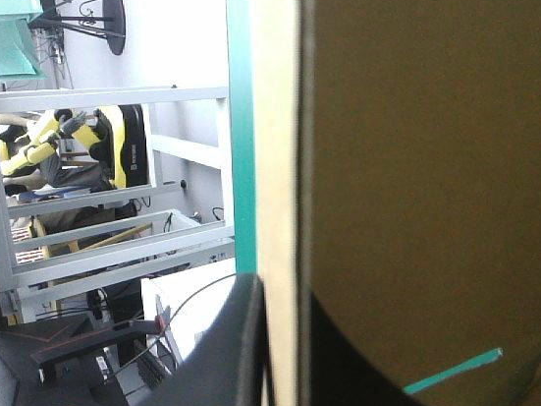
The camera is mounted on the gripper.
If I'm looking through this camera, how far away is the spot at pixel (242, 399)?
Roughly 0.069 m.
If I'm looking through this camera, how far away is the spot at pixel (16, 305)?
Roughly 1.483 m.
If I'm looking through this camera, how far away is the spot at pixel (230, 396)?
Roughly 0.070 m.
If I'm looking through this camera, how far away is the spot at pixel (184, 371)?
Roughly 0.077 m.
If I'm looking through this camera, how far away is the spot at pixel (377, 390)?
Roughly 0.071 m.
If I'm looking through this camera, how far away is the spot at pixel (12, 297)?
Roughly 1.479 m.
